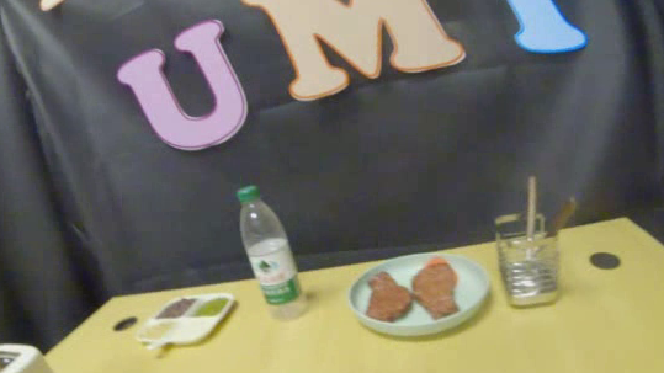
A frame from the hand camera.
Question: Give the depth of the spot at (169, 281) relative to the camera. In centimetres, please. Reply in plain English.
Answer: It's 99.9 centimeters away.

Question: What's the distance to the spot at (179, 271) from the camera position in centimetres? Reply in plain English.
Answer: It's 100.0 centimeters away.

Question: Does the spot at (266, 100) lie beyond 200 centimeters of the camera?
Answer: no

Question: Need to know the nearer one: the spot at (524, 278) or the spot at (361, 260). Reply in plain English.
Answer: The spot at (524, 278), by the look of it.

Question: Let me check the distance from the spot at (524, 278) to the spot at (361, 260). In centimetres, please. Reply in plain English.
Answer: It comes to 46.3 centimeters.

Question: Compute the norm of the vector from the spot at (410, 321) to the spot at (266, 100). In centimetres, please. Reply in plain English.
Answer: Just about 59.1 centimeters.

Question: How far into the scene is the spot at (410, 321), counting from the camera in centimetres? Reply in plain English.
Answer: 51.1 centimeters.

